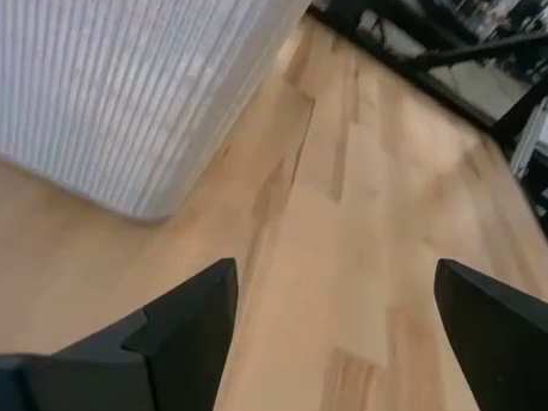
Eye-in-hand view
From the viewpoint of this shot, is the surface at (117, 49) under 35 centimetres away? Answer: yes
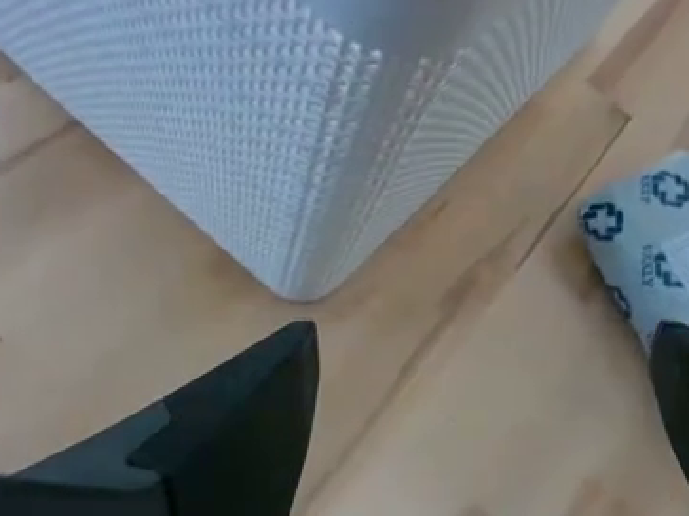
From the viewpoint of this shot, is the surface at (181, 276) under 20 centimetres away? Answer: no
